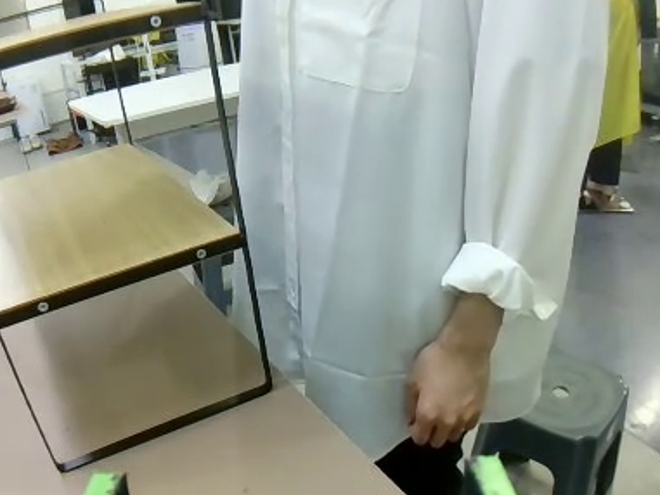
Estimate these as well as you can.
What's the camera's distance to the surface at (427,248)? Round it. Depth: 59cm.
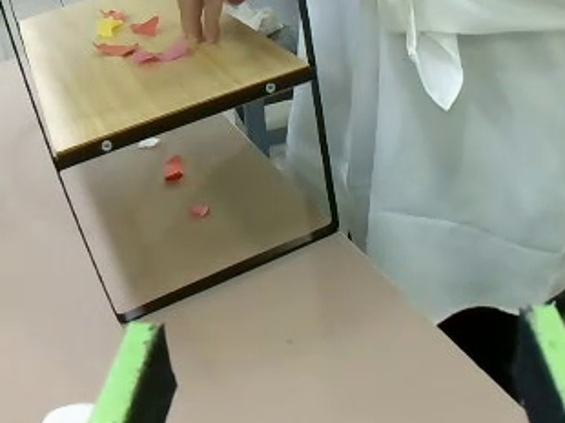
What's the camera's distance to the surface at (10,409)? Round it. Depth: 46cm.
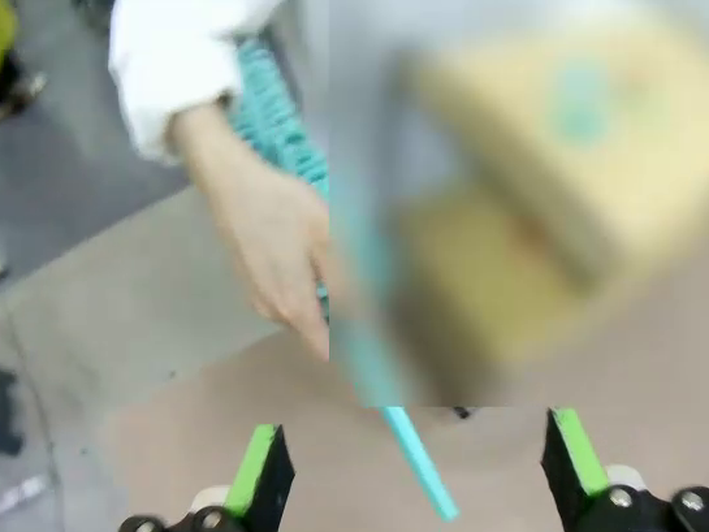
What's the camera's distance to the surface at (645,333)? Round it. Depth: 58cm.
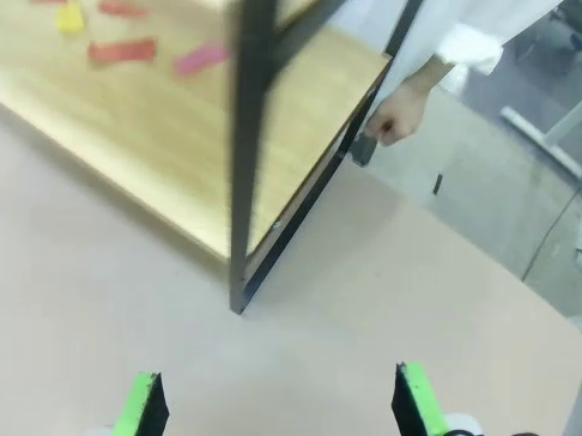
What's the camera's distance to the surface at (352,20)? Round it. Depth: 41cm.
